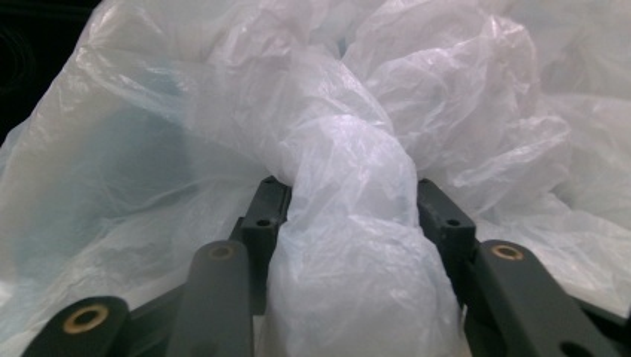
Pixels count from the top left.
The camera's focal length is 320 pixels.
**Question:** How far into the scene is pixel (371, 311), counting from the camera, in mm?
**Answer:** 74 mm.

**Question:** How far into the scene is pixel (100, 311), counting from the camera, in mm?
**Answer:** 61 mm.

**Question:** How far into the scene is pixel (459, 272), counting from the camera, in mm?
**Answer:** 85 mm.

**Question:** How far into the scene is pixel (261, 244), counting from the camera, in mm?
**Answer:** 84 mm.

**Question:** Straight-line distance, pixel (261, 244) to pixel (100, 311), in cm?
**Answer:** 3.6 cm.

